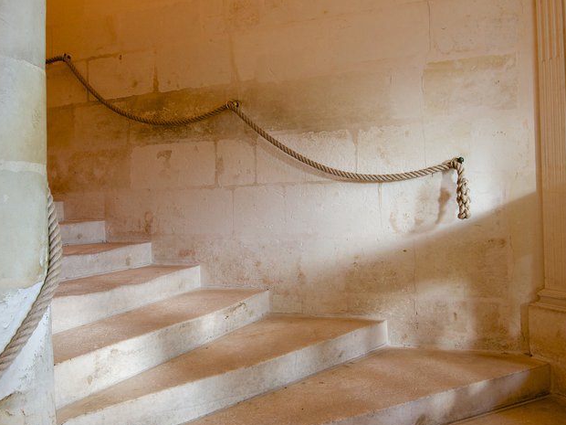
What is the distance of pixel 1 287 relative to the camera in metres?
1.19

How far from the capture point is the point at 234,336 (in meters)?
2.26

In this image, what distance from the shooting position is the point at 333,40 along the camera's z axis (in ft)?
8.41

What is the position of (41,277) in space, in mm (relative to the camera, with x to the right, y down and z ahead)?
(-629, 172, 1260)

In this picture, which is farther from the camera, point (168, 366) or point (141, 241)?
point (141, 241)

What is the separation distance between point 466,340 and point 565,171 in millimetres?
980

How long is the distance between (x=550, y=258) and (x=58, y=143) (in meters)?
3.26

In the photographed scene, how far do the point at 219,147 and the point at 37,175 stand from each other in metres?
1.63

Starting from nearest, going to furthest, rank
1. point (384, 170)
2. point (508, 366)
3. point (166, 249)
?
point (508, 366) < point (384, 170) < point (166, 249)

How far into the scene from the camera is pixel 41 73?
132 centimetres

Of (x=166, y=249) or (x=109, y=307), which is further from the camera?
(x=166, y=249)

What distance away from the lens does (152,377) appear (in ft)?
5.78

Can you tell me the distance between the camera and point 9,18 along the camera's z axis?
124 cm

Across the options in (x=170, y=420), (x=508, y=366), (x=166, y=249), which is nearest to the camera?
(x=170, y=420)

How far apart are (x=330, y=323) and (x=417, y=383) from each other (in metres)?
0.65

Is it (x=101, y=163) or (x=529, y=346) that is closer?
(x=529, y=346)

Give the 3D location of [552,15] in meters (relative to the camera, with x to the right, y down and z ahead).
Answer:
(1.29, -0.94, 2.03)

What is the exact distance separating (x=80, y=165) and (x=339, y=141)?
189 centimetres

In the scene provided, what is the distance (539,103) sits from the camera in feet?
6.85

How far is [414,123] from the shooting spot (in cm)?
237

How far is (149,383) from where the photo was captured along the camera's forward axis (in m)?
1.70

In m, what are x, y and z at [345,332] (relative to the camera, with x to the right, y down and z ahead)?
(0.32, 0.60, 2.21)

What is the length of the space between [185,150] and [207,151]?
0.16m
